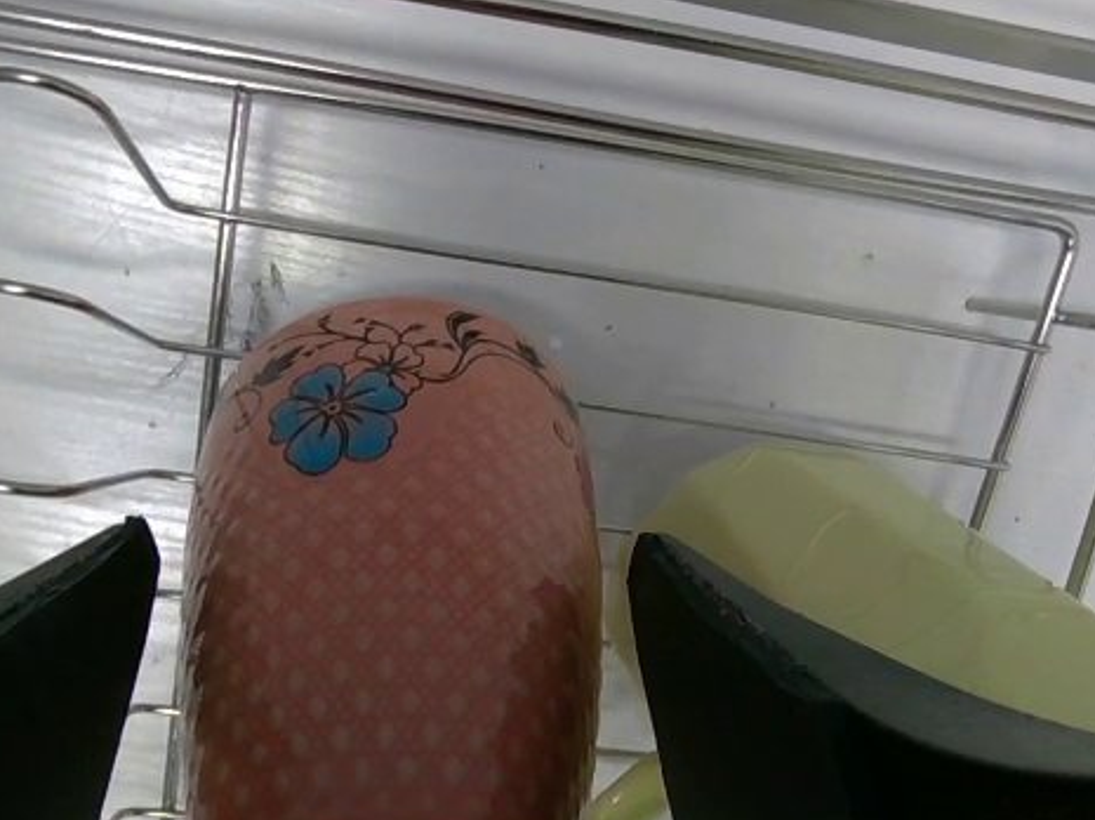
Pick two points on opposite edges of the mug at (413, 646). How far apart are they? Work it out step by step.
Actual size ≈ 6.3 cm
Edge pixels: (187, 646), (599, 646)
Size in the image = 599 − 187 = 412 px
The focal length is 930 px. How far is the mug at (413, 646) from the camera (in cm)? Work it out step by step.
Depth = focal length × actual size / size in the image = 930 × 6.3 / 412 = 14.2 cm
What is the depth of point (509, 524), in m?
0.141
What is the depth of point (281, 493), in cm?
14.5
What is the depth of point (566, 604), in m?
0.138
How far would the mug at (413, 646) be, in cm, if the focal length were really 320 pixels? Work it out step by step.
Depth = focal length × actual size / size in the image = 320 × 6.3 / 412 = 4.9 cm
